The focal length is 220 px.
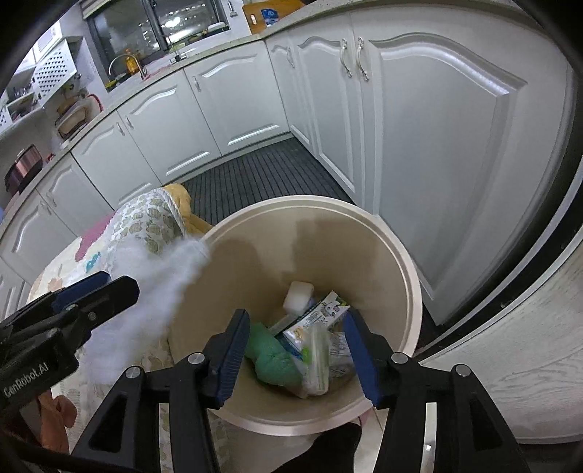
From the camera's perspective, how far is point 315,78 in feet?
1.91

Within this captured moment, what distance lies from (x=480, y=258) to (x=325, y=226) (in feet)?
0.91

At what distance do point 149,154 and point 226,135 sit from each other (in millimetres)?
508

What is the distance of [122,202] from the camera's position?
1229 mm

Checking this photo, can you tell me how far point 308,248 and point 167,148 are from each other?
1.30m

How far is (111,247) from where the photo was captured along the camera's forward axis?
0.704 ft

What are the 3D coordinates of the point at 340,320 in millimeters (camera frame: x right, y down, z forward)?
(82, 109, 375)

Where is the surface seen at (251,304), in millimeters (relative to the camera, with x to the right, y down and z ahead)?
(-72, 79, 378)

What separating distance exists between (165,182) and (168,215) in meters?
1.32

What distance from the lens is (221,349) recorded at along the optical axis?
8.2 centimetres

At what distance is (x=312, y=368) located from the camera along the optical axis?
319 millimetres

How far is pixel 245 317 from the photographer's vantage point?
0.356 feet

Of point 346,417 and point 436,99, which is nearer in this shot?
point 346,417

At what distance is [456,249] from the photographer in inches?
13.55

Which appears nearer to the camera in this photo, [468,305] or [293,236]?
[293,236]

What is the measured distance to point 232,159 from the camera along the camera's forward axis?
1.33 m

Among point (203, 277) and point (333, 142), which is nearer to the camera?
point (203, 277)
